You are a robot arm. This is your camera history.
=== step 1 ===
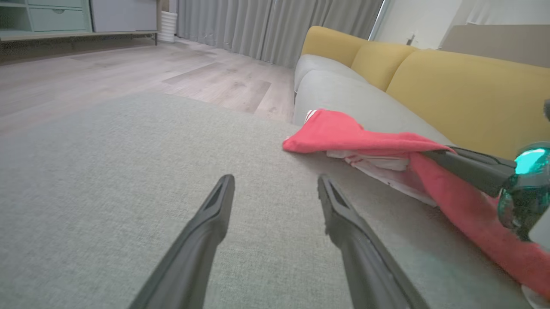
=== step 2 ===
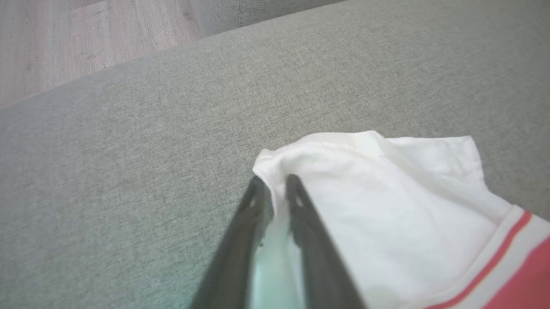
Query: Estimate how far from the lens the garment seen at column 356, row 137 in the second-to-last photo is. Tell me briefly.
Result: Approximately 0.279 m.
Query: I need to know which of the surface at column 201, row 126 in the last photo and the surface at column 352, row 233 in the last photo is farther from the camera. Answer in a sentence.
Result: The surface at column 201, row 126 in the last photo sits farther back.
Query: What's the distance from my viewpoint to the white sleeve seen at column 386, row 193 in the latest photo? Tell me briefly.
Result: 0.109 m or so.
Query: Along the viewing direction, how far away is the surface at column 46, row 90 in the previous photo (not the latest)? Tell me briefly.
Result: Estimated at 1.017 m.
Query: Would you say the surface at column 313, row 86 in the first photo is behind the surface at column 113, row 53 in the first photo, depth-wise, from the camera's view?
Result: No.
